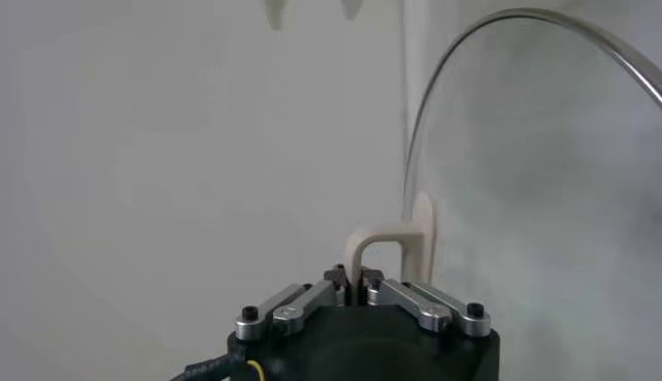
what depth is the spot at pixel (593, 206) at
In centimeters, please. 20.6
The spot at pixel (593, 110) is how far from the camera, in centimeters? 20.1
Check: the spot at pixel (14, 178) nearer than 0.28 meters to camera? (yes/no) no
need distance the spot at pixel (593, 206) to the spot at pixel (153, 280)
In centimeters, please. 61.3
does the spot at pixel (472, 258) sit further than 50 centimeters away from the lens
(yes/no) no
